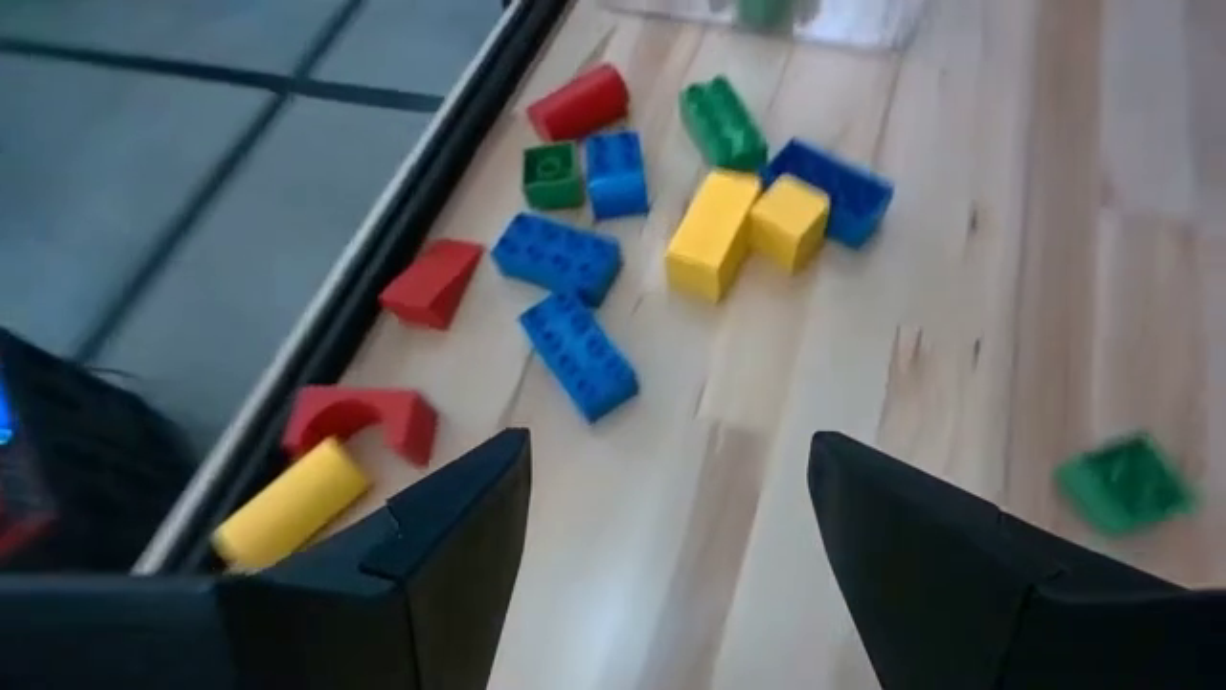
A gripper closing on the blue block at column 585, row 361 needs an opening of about 3.0 cm.
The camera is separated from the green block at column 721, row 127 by 36.0 cm.
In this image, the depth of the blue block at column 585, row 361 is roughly 29.7 cm.
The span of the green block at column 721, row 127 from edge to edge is 3.5 cm.
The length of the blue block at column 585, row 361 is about 6.6 cm.
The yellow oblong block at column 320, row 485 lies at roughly 27.7 cm from the camera.
